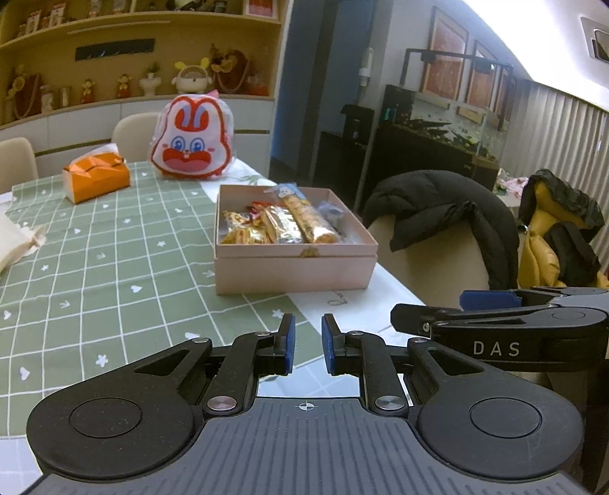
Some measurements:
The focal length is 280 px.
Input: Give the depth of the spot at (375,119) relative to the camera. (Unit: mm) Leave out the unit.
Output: 2204
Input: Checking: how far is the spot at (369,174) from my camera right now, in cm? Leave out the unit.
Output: 245.0
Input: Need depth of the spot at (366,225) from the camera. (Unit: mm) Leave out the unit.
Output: 875
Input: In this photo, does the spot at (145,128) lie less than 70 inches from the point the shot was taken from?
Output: Yes
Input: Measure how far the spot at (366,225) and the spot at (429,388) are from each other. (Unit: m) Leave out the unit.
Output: 0.830
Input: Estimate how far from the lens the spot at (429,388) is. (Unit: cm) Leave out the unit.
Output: 6.9
